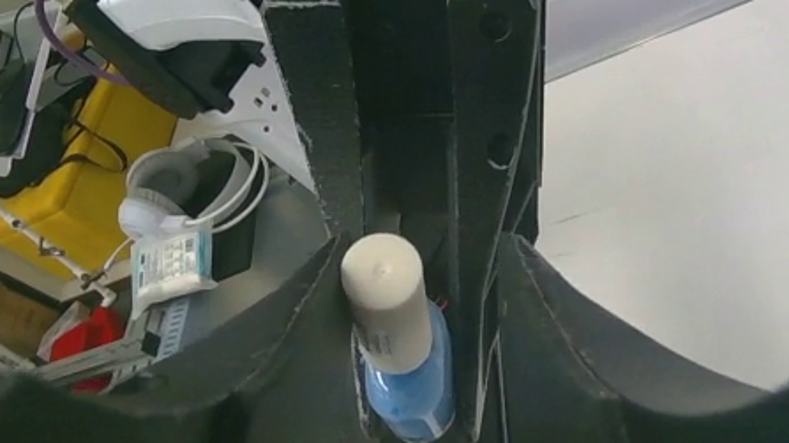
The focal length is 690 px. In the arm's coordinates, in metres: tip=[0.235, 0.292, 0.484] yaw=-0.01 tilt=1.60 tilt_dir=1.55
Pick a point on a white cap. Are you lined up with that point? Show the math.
White cap: at (382, 267)
Going straight down, the gripper lands: below the picture
Gap right in the picture ~ 0.001 m
Gap up in the picture ~ -0.014 m (measured parallel to the ground, though from here the point appears above the landing spot)
Picture right, in the arm's axes = (cos(yaw), sin(yaw)) = (cos(-0.01), sin(-0.01)) = (1.000, -0.010)
Picture up, in the arm's axes = (-sin(yaw), cos(yaw)) = (0.010, 1.000)
Move = gap right * picture right + gap up * picture up = 0.001 * (1.000, -0.010) + (-0.014) * (0.010, 1.000) = (0.001, -0.014) m
Goal = tip + move = (0.235, 0.292) + (0.001, -0.014) = (0.236, 0.278) m
Distance to move = sqrt(0.001**2 + (-0.014)**2) = 0.014 m
Lined up (within 0.02 m)? 0.014 < 0.02, so yes
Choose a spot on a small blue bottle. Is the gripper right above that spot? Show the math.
Small blue bottle: at (401, 329)
Going straight down, the gripper lands: below the picture
Gap right in the picture ~ -0.005 m
Gap up in the picture ~ -0.017 m (measured parallel to the ground, though from here the point appears above the landing spot)
Picture right, in the arm's axes = (cos(yaw), sin(yaw)) = (cos(-0.01), sin(-0.01)) = (1.000, -0.010)
Picture up, in the arm's axes = (-sin(yaw), cos(yaw)) = (0.010, 1.000)
Move = gap right * picture right + gap up * picture up = -0.005 * (1.000, -0.010) + (-0.017) * (0.010, 1.000) = (-0.005, -0.017) m
Goal = tip + move = (0.235, 0.292) + (-0.005, -0.017) = (0.230, 0.275) m
Distance to move = sqrt((-0.005)**2 + (-0.017)**2) = 0.018 m
Lined up (within 0.02 m)? 0.018 < 0.02, so yes
